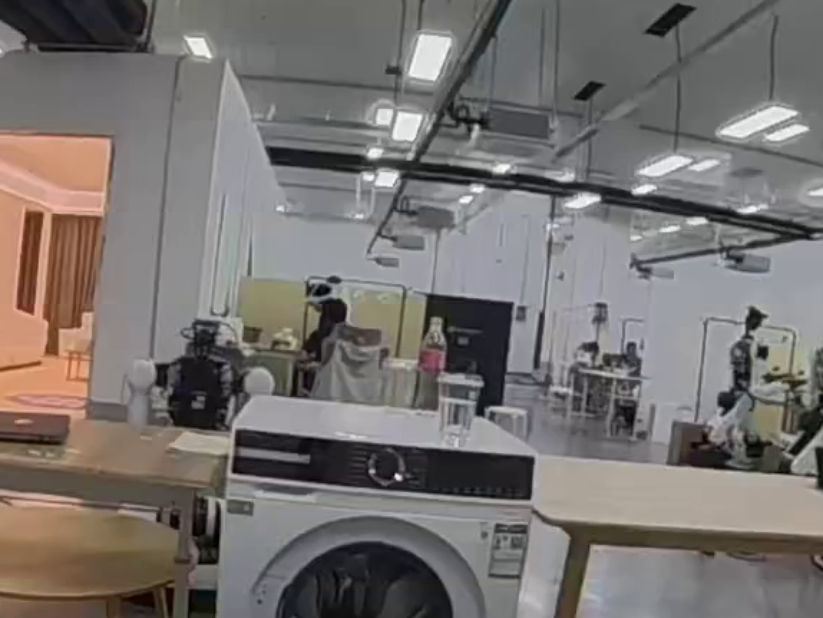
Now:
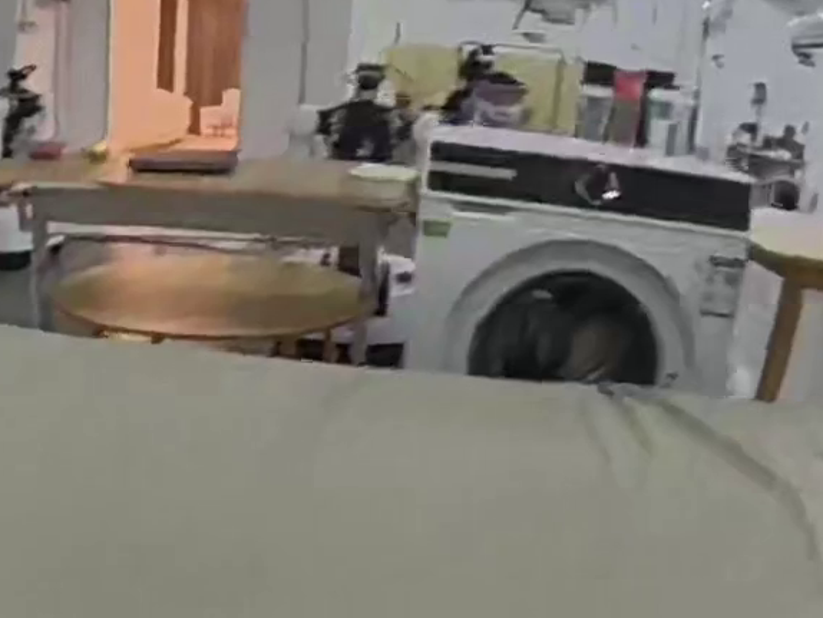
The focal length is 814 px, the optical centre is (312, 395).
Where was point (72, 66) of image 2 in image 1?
out of view
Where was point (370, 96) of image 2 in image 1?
[204, 352]
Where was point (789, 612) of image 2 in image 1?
out of view
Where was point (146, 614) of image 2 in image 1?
out of view
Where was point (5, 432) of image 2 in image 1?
out of view
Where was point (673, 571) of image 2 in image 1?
out of view
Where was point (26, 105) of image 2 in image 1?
out of view
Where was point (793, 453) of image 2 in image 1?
out of view
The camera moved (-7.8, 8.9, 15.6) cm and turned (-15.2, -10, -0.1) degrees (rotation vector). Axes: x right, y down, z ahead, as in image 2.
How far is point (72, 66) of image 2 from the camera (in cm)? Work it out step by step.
In image 1: out of view, so can't triangulate
Depth by eye ~ 604.6 cm
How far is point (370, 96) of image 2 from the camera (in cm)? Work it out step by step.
In image 1: (204, 352)
Lens distortion: too large to triangulate
Depth by eye ~ 268.9 cm
